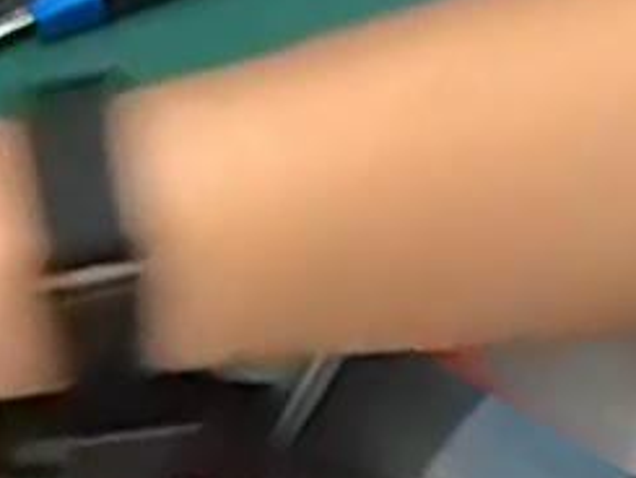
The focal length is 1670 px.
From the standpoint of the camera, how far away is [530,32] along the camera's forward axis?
0.332m

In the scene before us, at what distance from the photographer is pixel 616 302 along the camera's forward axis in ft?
1.129

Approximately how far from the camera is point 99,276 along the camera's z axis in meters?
0.320

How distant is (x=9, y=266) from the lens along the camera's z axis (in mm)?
310
